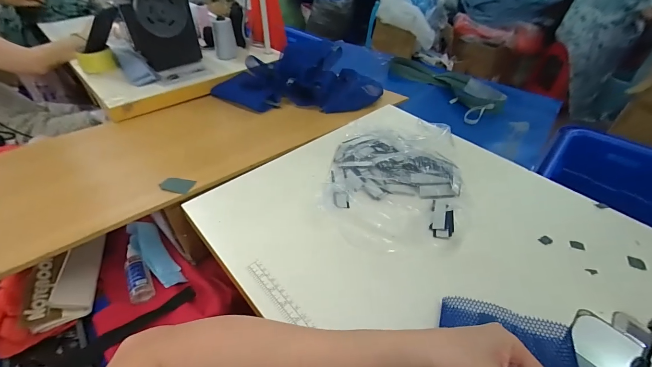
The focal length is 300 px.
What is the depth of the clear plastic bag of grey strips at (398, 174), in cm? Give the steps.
Opposite edges: (330, 180), (462, 180)
Real size ≈ 22.5 cm
Size in the image = 462 - 330 = 132 px
Distance from the camera = focal length × real size / size in the image = 300 × 22.5 / 132 = 51.1 cm
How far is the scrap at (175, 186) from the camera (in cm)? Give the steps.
Opposite edges: (160, 182), (192, 188)
Real size ≈ 5.6 cm
Size in the image = √((192 - 160)² + (188 - 182)²) = 33 px
Distance from the camera = focal length × real size / size in the image = 300 × 5.6 / 33 = 50.9 cm
